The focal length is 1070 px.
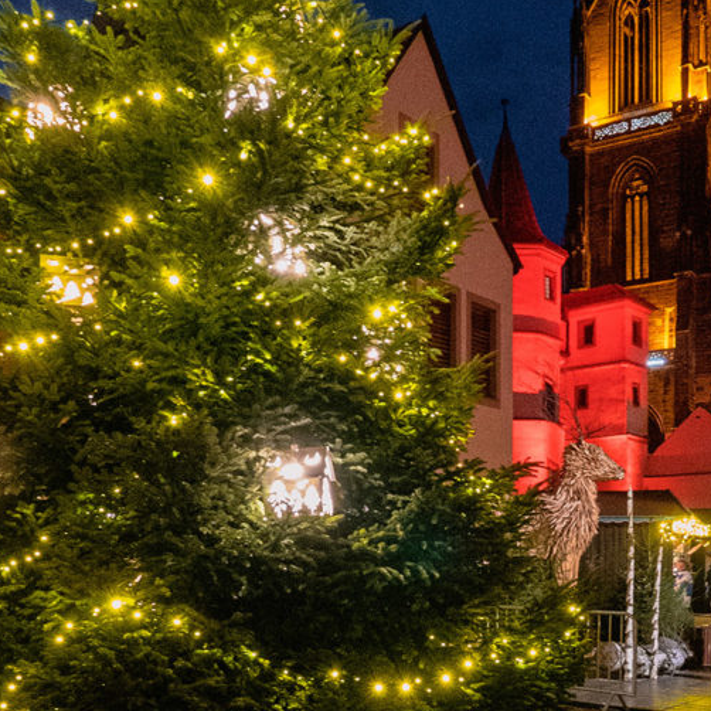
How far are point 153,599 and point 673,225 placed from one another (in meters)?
64.4

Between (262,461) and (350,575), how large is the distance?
3.28ft

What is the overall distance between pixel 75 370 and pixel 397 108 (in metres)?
14.7

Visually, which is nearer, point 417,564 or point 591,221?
point 417,564

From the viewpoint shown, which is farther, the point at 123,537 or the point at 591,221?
the point at 591,221

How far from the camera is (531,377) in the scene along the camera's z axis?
28.7 meters

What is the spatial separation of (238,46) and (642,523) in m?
11.8

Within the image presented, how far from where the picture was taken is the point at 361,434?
26.1ft

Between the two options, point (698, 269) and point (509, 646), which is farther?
point (698, 269)

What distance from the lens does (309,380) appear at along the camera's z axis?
781cm

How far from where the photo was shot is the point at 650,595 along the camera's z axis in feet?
53.3

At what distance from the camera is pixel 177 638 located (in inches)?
279

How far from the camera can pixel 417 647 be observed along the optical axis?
300 inches

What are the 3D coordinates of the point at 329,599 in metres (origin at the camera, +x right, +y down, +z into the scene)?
(-0.17, 1.60, 7.29)

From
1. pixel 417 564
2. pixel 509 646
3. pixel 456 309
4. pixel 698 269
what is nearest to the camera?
pixel 417 564

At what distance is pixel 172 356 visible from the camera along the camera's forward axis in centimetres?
767

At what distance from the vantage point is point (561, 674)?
28.4 ft

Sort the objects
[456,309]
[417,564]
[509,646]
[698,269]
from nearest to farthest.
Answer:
1. [417,564]
2. [509,646]
3. [456,309]
4. [698,269]

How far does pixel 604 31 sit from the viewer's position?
7220cm

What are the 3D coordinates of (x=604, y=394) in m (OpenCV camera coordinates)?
(11.14, 1.71, 47.88)

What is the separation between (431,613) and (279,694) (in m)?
1.15

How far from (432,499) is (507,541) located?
770mm

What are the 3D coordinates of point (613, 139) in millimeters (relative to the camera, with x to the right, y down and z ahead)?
(17396, -14529, 70473)
